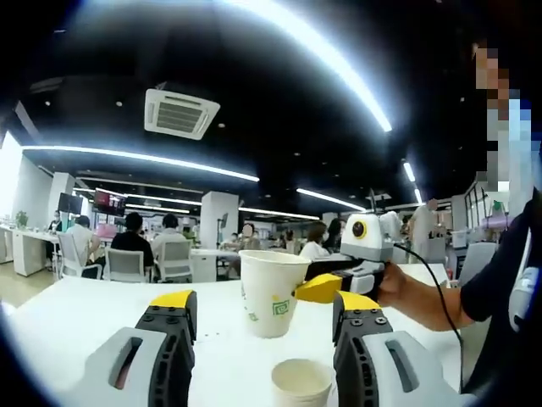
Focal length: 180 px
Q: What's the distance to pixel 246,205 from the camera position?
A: Close to 5.59 meters.
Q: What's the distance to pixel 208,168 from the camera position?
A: Close to 3.76 meters.
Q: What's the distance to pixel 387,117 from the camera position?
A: Close to 1.93 meters.
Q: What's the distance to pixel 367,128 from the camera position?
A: Close to 2.30 meters.
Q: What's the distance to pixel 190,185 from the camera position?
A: Close to 5.18 meters.
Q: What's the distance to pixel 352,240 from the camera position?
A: Close to 0.24 meters.
